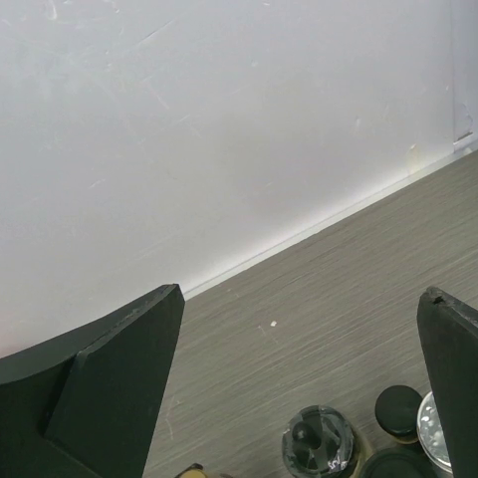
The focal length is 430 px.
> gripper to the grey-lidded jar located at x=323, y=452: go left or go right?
Confirmed: right.
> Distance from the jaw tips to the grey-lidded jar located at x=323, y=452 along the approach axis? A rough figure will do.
Approximately 10 millimetres.
